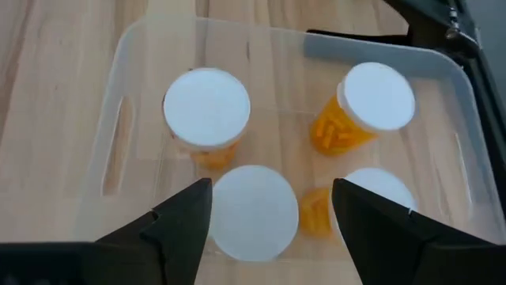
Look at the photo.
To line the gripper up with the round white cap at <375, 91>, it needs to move 6.2 centimeters to the right.
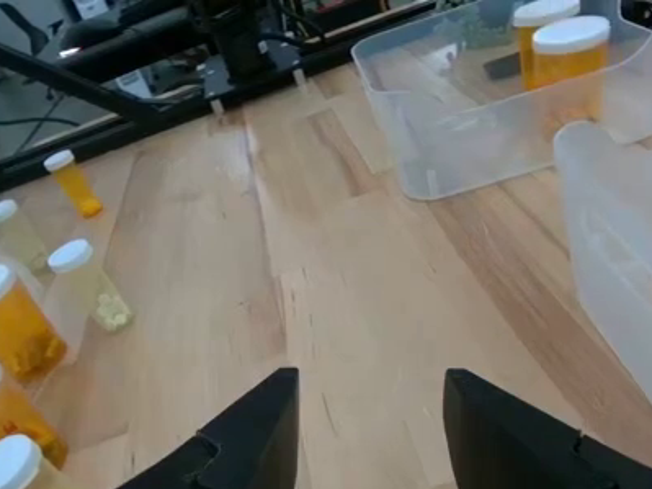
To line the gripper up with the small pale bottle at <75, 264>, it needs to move 16.4 centimeters to the left.
